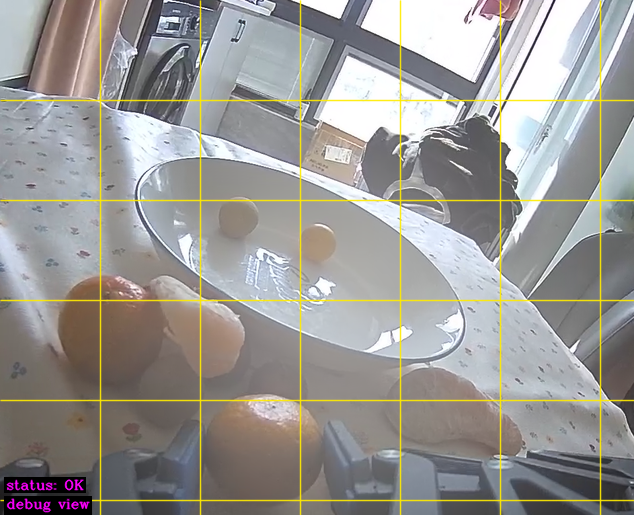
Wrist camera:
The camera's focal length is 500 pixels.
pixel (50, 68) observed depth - 103.9cm.
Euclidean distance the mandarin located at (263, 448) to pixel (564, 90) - 171.5cm.
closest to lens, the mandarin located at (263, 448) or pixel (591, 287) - The mandarin located at (263, 448).
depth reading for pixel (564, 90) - 147.4cm.
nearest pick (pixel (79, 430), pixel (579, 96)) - Pixel (79, 430).
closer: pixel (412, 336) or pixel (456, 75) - Pixel (412, 336).
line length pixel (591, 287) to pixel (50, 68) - 145.7cm.
